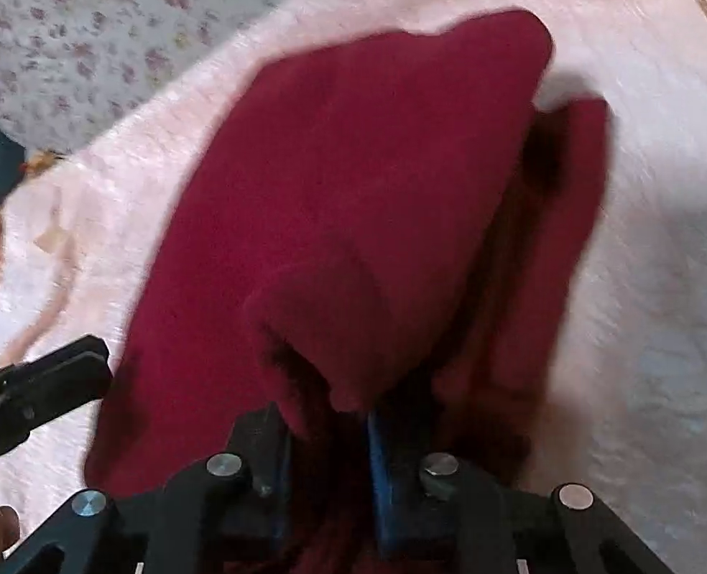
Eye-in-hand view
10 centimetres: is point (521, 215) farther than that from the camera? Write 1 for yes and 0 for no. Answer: 1
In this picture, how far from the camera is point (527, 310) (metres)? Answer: 0.138 metres
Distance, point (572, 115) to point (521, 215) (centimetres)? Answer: 5.6 centimetres
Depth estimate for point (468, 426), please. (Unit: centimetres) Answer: 12.6 centimetres
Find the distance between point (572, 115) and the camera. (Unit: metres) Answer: 0.160 metres
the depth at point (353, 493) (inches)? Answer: 4.1 inches
